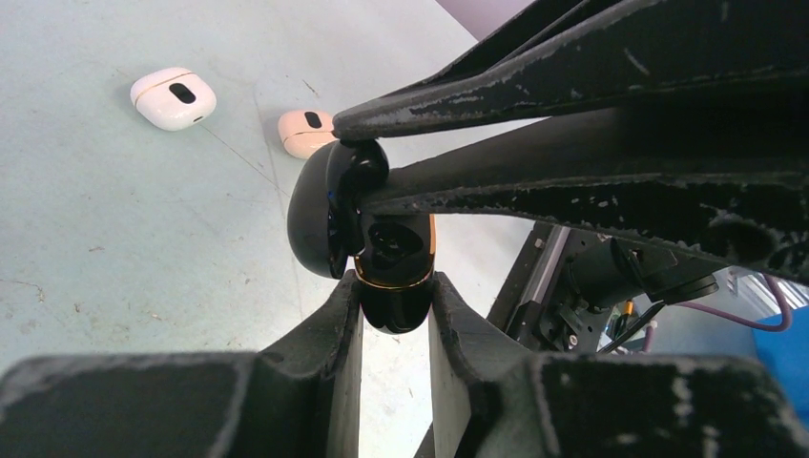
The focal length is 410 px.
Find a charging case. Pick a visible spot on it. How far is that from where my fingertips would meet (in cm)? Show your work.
Where the fingertips would meet: at (400, 278), depth: about 14.9 cm
Charging case: at (173, 97), depth: about 29.5 cm
Ahead = object depth - fingertip depth = 29.5 - 14.9 = 14.6 cm
Right of the fingertips: about -16.7 cm
Down from the fingertips: about -11.4 cm
Total distance = sqrt(ahead^2 + right^2 + down^2) = sqrt(14.6^2 + (-16.7)^2 + (-11.4)^2) = 24.9 cm
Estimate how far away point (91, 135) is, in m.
0.28
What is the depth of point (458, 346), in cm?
8.2
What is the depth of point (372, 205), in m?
0.10
